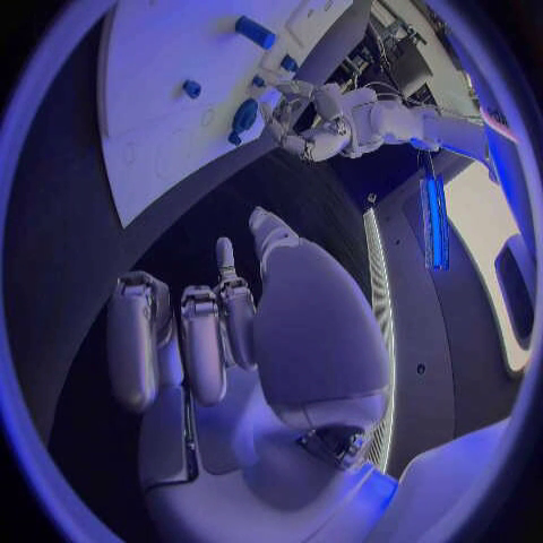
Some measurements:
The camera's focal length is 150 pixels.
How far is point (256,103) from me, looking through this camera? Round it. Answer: 22 cm
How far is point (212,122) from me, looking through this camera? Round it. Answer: 18 cm
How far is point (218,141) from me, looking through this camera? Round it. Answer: 24 cm
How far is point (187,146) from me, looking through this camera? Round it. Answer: 17 cm
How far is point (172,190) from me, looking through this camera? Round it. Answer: 24 cm
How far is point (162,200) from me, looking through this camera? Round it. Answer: 23 cm
